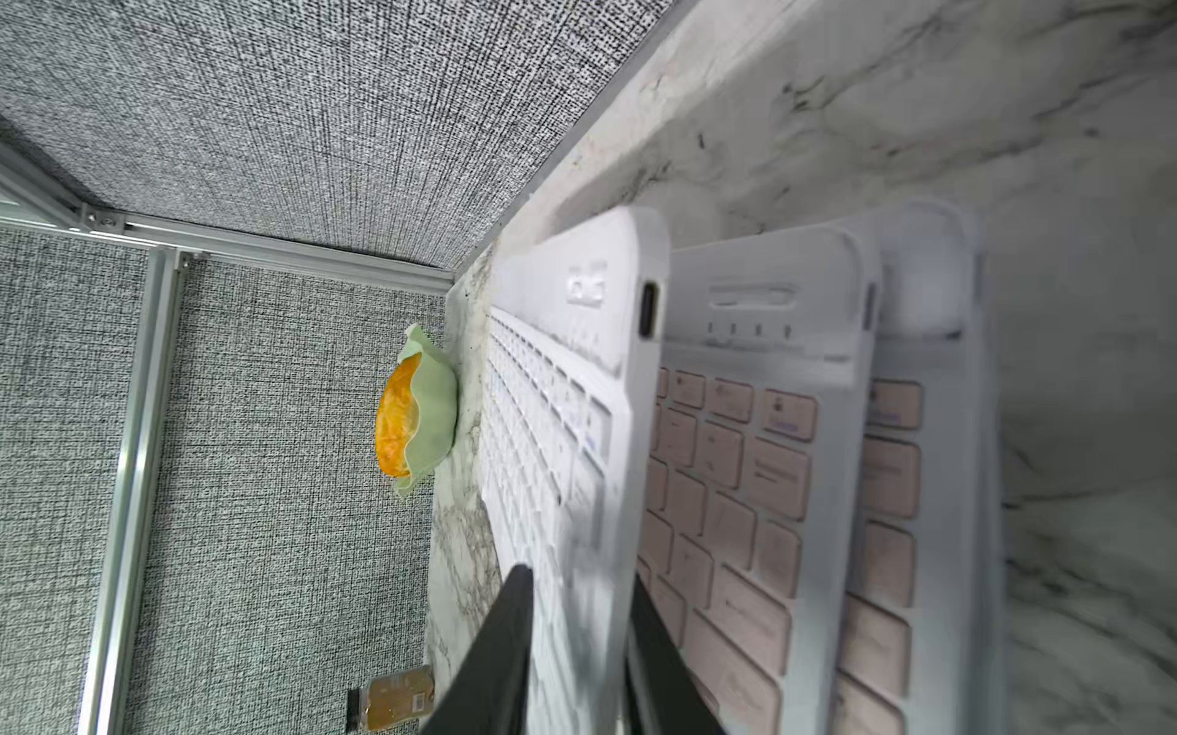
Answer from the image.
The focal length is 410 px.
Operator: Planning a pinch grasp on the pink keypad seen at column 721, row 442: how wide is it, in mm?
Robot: 14 mm
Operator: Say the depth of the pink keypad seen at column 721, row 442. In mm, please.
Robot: 118 mm
